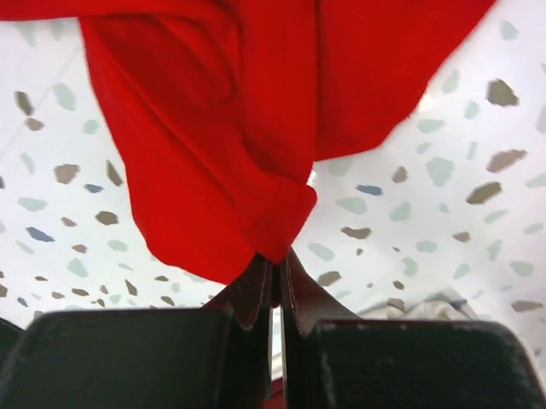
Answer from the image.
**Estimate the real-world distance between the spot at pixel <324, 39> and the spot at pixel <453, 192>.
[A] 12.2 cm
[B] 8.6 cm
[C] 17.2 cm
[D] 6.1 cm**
[A] 12.2 cm

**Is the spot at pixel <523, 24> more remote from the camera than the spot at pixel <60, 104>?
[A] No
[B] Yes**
[A] No

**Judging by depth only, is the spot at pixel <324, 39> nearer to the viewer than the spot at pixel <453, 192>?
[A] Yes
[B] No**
[A] Yes

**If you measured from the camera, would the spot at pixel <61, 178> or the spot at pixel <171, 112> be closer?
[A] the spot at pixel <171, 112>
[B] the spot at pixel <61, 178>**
[A] the spot at pixel <171, 112>

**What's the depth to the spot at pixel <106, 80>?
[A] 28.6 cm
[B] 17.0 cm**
[B] 17.0 cm

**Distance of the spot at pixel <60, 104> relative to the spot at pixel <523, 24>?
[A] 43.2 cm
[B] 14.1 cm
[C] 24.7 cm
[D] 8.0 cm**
[C] 24.7 cm

